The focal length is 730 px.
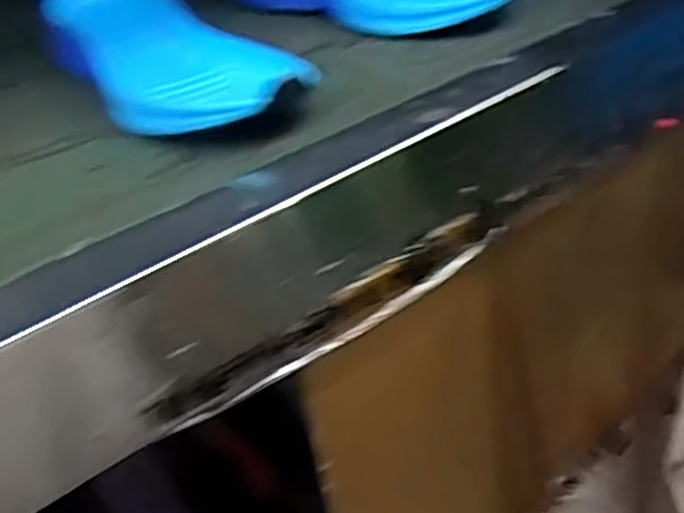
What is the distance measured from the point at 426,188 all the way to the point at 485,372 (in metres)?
0.207

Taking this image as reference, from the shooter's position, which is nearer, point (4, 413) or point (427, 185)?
point (4, 413)

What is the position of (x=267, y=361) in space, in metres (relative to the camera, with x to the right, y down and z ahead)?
(-0.040, 0.058, 0.402)

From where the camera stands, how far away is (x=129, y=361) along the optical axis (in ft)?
2.409

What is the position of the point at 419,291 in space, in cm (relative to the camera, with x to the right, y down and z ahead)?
(4.9, 2.2, 45.6)

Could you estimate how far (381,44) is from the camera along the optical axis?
0.530 metres

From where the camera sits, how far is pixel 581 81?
23.37 inches

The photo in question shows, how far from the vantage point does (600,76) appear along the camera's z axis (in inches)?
23.12

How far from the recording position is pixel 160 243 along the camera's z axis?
1.167 feet

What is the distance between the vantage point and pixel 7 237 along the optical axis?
375 mm

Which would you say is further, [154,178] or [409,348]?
[409,348]

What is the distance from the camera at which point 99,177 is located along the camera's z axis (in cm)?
41.2

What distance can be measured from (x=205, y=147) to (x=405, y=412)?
16.38 inches

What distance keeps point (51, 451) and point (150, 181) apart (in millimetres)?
376

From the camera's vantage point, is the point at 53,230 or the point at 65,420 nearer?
the point at 53,230

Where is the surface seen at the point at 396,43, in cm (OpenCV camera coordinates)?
(4.0, -15.3, 52.9)

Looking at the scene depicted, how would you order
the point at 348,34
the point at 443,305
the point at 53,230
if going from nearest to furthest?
the point at 53,230 → the point at 348,34 → the point at 443,305

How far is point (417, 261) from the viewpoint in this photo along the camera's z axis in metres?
0.446

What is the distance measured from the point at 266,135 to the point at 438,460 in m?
0.421

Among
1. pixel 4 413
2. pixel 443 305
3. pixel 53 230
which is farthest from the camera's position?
pixel 443 305

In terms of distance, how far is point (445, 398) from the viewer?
0.731 metres

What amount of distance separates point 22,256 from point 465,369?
47.7cm

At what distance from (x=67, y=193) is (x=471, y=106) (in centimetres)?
23.0
